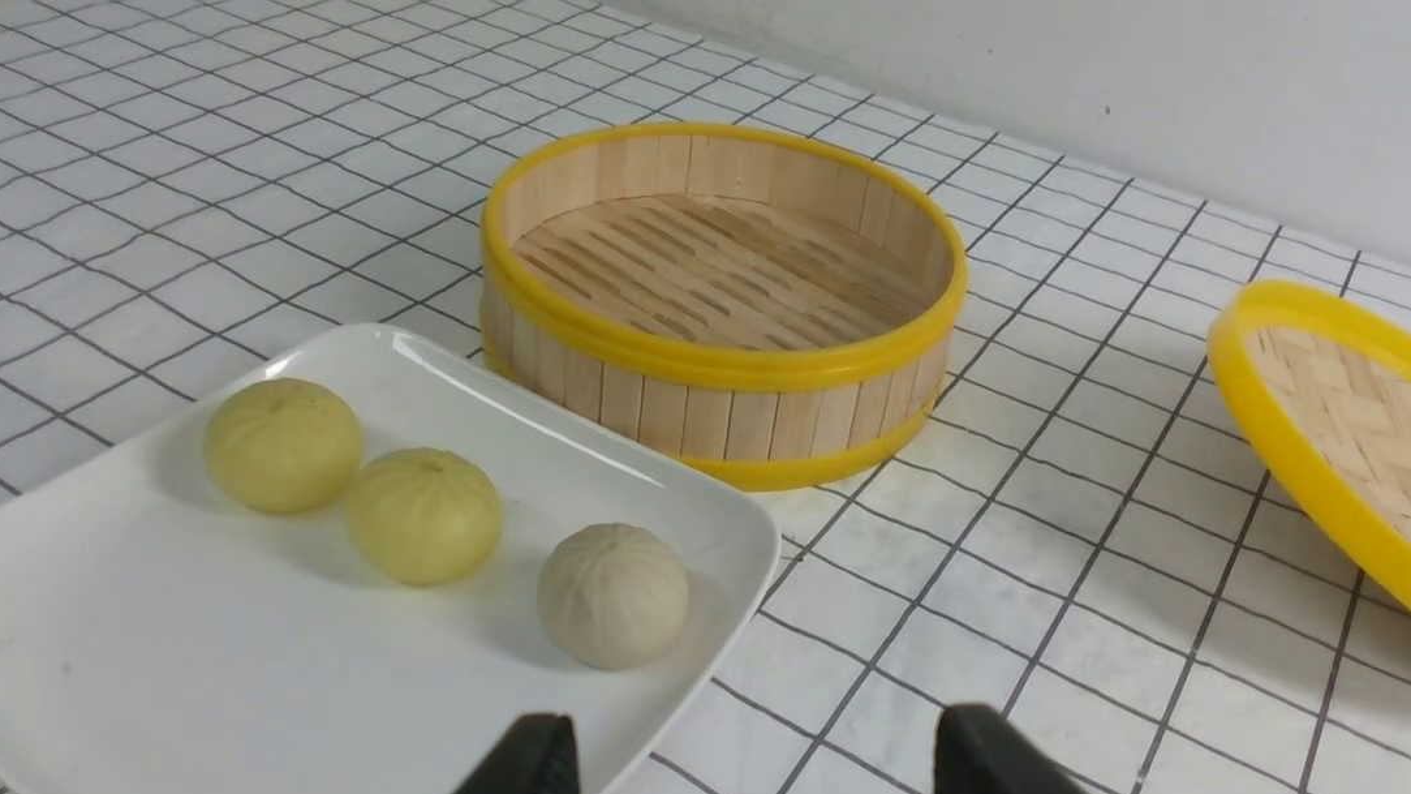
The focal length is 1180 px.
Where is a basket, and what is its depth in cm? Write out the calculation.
Pixel: (726, 269)
Endpoints: (496, 186), (940, 385)
Span in pixels = sqrt((940 - 496)**2 + (385 - 186)**2) = 487 px
True span ~ 22.4 cm
Depth = focal length * true span / span in pixels = 1180 * 22.4 / 487 = 54.3 cm
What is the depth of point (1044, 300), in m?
0.648
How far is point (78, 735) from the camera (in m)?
0.371
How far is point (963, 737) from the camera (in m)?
0.107
